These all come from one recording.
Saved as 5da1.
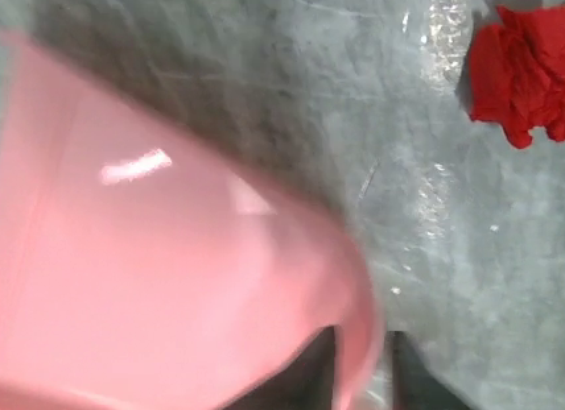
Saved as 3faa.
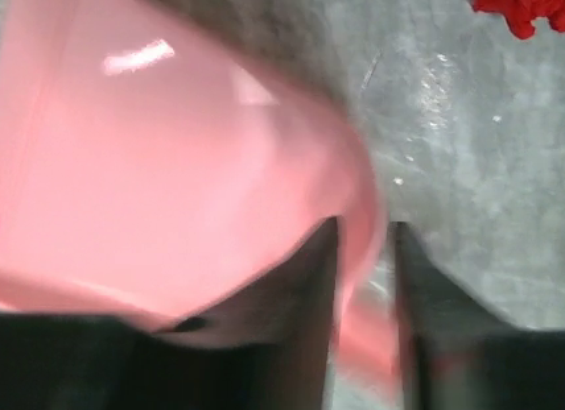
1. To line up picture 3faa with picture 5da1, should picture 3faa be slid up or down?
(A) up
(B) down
(B) down
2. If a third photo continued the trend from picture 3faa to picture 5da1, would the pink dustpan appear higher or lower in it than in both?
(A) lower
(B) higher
(A) lower
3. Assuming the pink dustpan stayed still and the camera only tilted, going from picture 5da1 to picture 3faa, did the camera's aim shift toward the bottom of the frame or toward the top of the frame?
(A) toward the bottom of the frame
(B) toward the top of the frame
(A) toward the bottom of the frame
